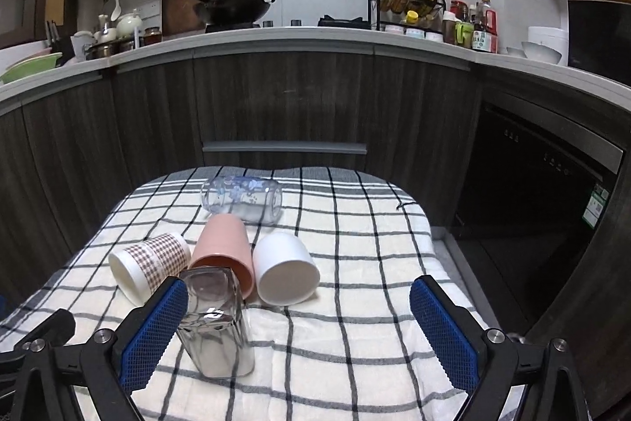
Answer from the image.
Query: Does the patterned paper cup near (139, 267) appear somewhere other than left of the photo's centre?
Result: no
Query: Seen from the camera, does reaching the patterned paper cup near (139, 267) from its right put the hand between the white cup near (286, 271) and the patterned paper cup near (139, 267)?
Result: yes
